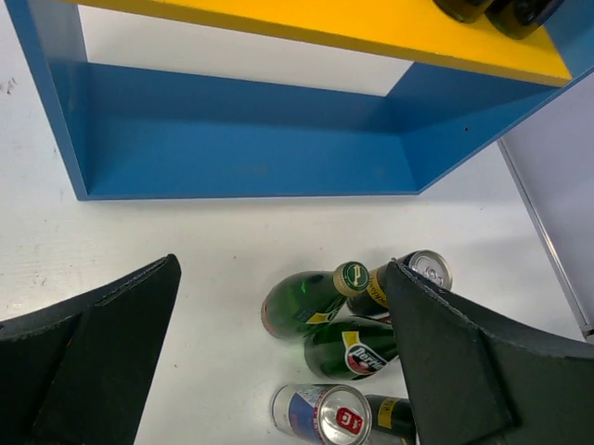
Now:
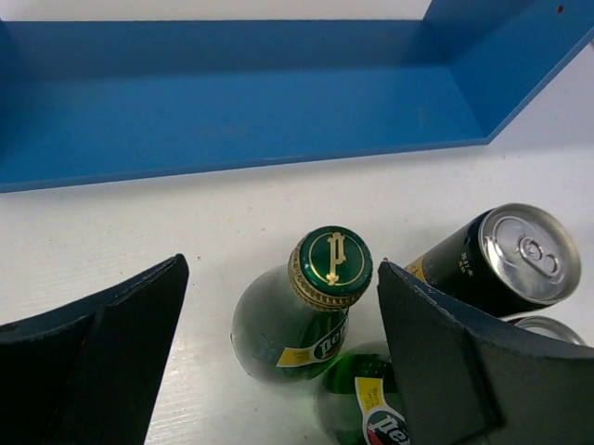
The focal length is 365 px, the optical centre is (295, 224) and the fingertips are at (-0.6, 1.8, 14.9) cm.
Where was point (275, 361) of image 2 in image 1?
[306, 320]
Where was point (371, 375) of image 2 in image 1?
[351, 330]
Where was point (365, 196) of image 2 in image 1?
[339, 224]
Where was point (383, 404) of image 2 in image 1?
[358, 342]
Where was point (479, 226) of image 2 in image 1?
[408, 261]
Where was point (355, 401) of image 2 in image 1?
[341, 343]
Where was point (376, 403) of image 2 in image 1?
[354, 342]
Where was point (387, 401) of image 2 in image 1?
[361, 341]
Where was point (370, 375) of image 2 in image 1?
[351, 330]
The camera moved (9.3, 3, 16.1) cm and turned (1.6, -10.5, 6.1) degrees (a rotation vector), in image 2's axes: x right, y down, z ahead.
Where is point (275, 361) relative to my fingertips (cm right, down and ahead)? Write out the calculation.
Match in image 1: (306, 320)
Lens distortion: small
Corrected for the turn = (306, 320) rotated by (-1.6, 10.5, -6.1) degrees = (386, 328)
Parallax in x = 386 − 275 = 111 px
Pixels from centre = 386 − 295 = 91 px
Depth = (focal length × move right − pixels from centre × move ahead) / parallax = (365 × 9.3 − 91 × 16.1) / 111 = (3394.5 − 1465.1) / 111 = 1929.4 / 111 = 17.4 cm
Right of the camera = (x − centre x) × depth / focal length = (275 − 295) × 17.4 / 365 = -1.0 cm
Down from the camera = (y − centre y) × depth / focal length = (361 − 224) × 17.4 / 365 = 6.5 cm
From the fingertips = (right, down, depth) − fingertips = (-1.0, 6.5, 17.4) − (-0.6, 1.8, 14.9) = (-0.4, 4.7, 2.5) cm
Between the fingers? no
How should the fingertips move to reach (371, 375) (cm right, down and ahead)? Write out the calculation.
Match in image 1: (351, 330)
Lens distortion: small
Corrected for the turn = (351, 330) rotated by (-1.6, 10.5, -6.1) degrees = (435, 336)
Parallax in x = 435 − 371 = 64 px
Pixels from centre = 435 − 295 = 140 px
Depth = (focal length × move right − pixels from centre × move ahead) / parallax = (365 × 9.3 − 140 × 16.1) / 64 = (3394.5 − 2254) / 64 = 1140.5 / 64 = 17.8 cm
Right of the camera = (x − centre x) × depth / focal length = (371 − 295) × 17.8 / 365 = 3.7 cm
Down from the camera = (y − centre y) × depth / focal length = (375 − 224) × 17.8 / 365 = 7.4 cm
From the fingertips = (right, down, depth) − fingertips = (3.7, 7.4, 17.8) − (-0.6, 1.8, 14.9) = (4.3, 5.6, 2.9) cm
Between the fingers? no
